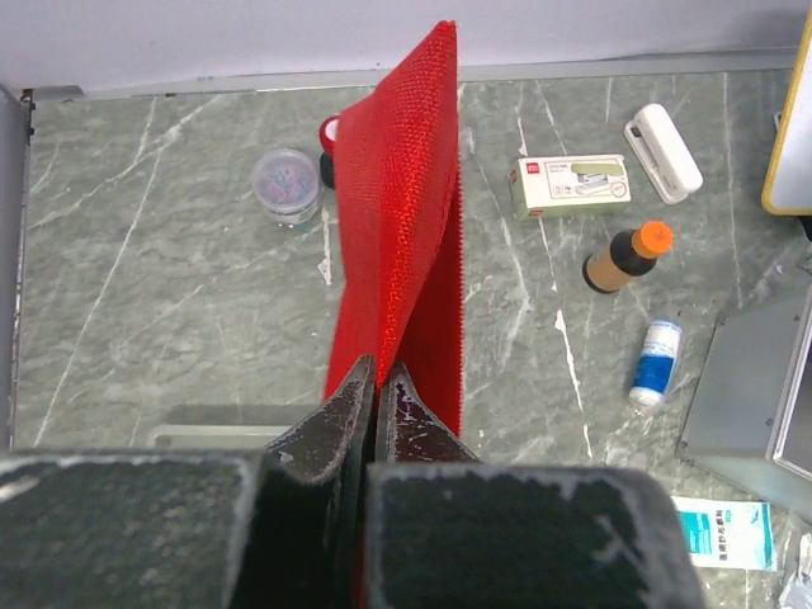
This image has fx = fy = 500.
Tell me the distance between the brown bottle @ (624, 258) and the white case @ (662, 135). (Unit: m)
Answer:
~0.172 meters
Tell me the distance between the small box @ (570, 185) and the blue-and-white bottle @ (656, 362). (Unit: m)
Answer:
~0.189 meters
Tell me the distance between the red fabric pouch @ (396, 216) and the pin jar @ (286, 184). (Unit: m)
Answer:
~0.358 meters
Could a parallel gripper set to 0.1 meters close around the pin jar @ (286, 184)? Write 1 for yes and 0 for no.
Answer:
1
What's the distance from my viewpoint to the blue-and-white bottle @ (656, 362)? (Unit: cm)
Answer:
~46.2 centimeters
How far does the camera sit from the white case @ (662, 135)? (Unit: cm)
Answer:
~51.6 centimeters
